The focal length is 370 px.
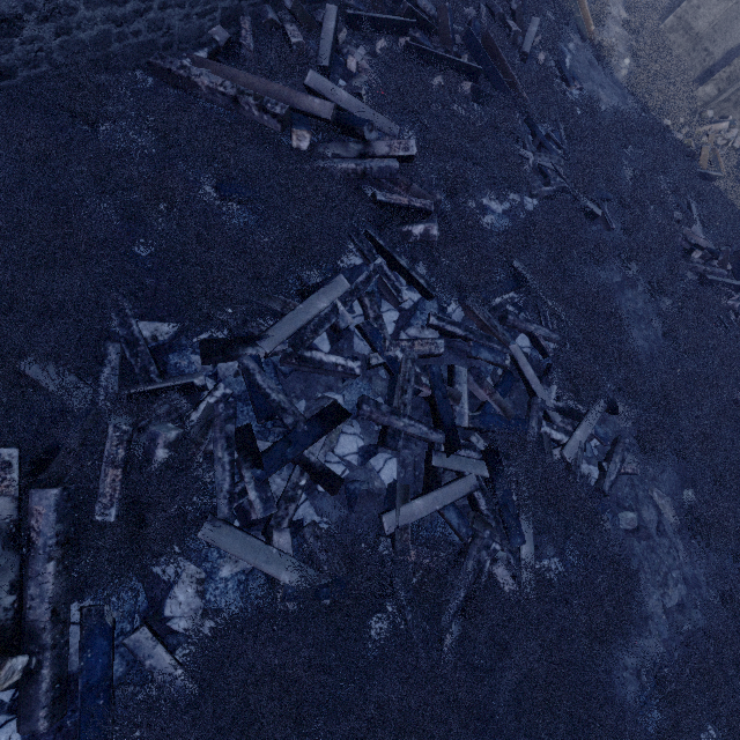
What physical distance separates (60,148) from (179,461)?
10.5 feet

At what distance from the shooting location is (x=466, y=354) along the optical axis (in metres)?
5.29

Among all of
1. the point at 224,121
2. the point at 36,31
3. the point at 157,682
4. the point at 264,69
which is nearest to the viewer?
the point at 157,682

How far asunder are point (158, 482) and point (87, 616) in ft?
3.40

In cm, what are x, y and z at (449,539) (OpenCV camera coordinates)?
(90, 193, 422)

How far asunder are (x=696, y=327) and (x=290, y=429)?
29.8ft

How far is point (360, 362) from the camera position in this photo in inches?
173

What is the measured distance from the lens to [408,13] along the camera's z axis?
6.50 metres

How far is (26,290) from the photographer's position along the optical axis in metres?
3.12

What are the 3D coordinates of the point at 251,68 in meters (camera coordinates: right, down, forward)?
(-1.58, -4.02, 4.94)

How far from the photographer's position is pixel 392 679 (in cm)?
339

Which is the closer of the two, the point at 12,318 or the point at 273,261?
the point at 12,318

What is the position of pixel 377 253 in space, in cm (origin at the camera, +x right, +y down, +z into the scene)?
(11, -164, 521)

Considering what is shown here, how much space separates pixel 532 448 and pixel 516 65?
29.2ft

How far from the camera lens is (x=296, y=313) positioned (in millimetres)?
4211

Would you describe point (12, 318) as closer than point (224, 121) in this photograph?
Yes

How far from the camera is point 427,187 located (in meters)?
5.84

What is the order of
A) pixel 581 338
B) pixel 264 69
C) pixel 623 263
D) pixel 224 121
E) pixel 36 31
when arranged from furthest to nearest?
pixel 623 263, pixel 581 338, pixel 264 69, pixel 224 121, pixel 36 31

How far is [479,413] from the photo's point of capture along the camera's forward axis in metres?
4.91

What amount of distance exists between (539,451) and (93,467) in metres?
5.13

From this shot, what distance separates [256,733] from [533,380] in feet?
16.4

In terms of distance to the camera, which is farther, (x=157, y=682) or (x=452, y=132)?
(x=452, y=132)

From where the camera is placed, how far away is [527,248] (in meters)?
6.48
